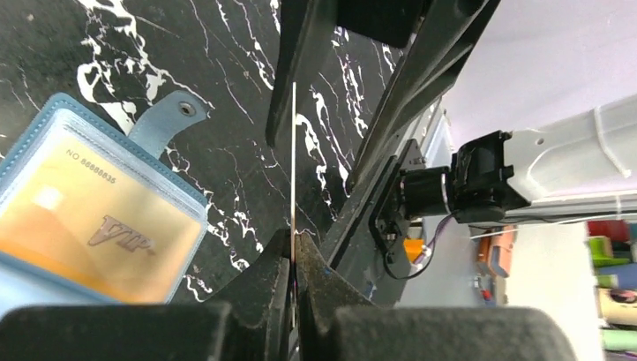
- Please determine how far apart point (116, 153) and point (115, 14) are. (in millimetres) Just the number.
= 88
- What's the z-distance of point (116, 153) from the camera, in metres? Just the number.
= 0.183
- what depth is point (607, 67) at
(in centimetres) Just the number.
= 60.0
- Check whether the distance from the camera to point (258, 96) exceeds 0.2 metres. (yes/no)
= Yes
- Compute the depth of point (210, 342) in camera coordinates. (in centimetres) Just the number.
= 3.2
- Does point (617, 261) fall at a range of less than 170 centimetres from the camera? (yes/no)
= No
